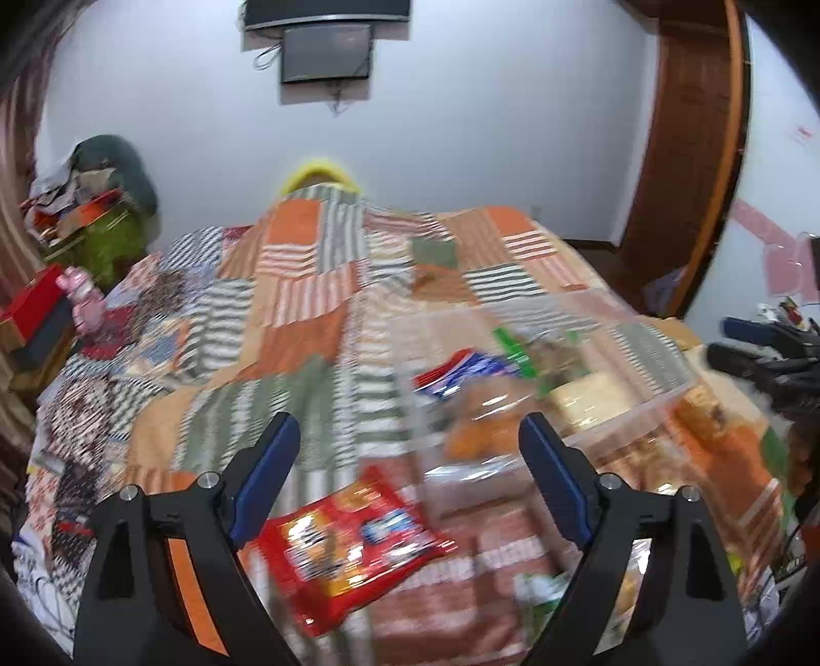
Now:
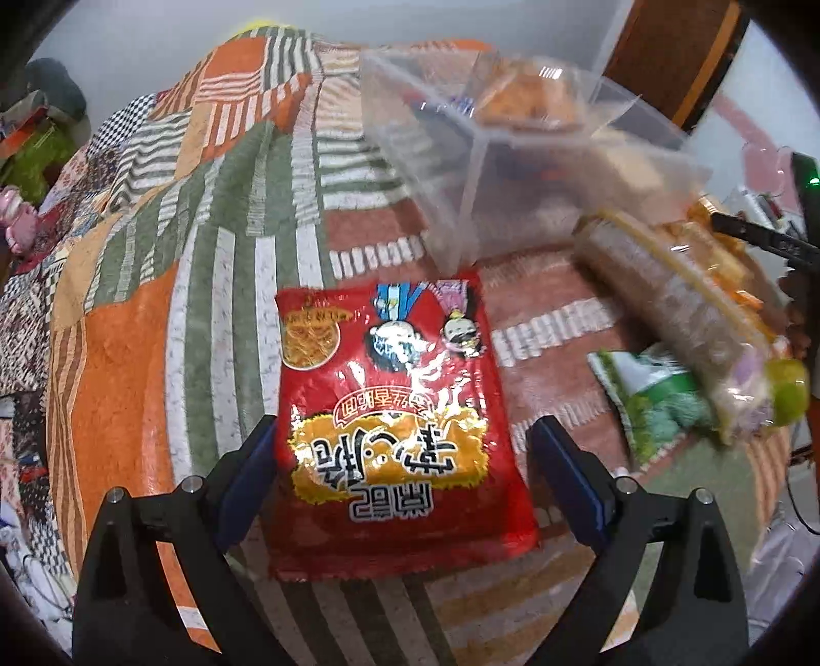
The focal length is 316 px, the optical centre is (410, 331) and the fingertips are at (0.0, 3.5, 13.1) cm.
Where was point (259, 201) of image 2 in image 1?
[312, 438]
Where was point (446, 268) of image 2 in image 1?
[432, 516]
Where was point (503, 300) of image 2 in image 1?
[467, 539]
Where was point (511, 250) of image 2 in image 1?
[478, 503]
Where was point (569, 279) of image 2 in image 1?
[518, 523]
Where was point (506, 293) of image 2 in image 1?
[470, 534]
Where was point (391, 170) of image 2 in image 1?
[407, 421]
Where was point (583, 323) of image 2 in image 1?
[521, 554]
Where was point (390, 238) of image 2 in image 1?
[401, 484]
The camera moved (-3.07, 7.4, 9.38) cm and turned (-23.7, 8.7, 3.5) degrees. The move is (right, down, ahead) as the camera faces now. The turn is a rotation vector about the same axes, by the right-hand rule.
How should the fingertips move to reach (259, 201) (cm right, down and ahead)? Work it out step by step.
In image 1: (312, 438)
Lens distortion: too large to triangulate
Estimated depth ≈ 16.9 cm
Right of the camera ≈ -9.5 cm
Down from the camera ≈ -8.1 cm
From the fingertips = (right, down, depth) − fingertips = (-9.5, -8.1, 16.9) − (0.0, 3.5, 13.1) = (-9.5, -11.6, 3.8) cm
Would the fingertips close on that exact spot? no
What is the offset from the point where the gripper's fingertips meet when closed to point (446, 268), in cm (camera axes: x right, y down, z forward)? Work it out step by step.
In image 1: (432, 516)
Lens distortion: too large to triangulate
Estimated depth ≈ 14.9 cm
Right of the camera = (x − centre x) × depth ÷ focal length = (446 − 410) × 14.9 ÷ 316 = 1.7 cm
Down from the camera = (y − centre y) × depth ÷ focal length = (268 − 331) × 14.9 ÷ 316 = -3.0 cm
From the fingertips = (right, down, depth) − fingertips = (1.7, -3.0, 14.9) − (0.0, 3.5, 13.1) = (1.7, -6.5, 1.8) cm
Would the fingertips close on that exact spot? no
